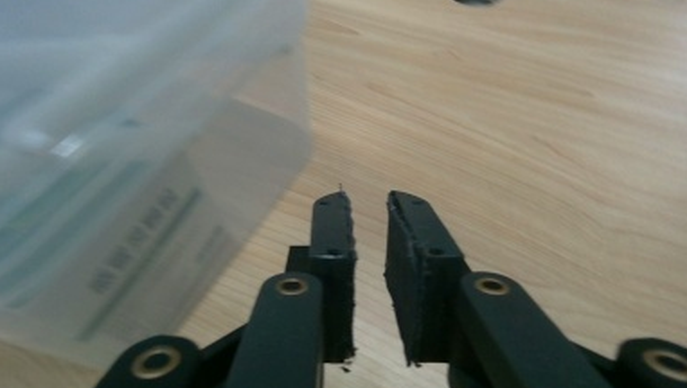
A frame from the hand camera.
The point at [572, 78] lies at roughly 10.9 inches from the camera.
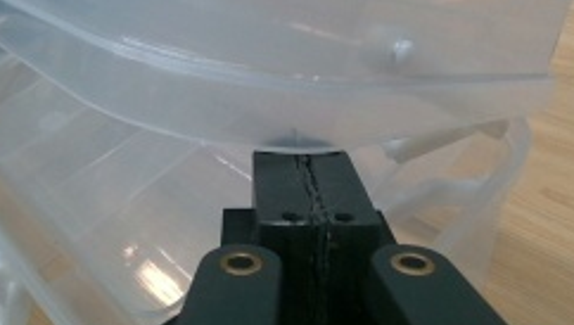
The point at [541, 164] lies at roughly 12.9 inches from the camera.
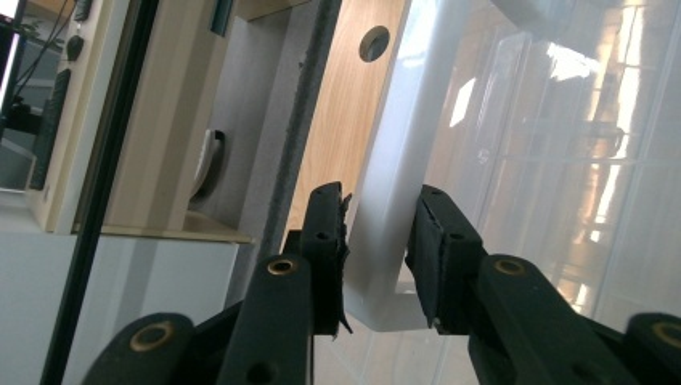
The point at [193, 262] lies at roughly 55.0 inches from the camera.
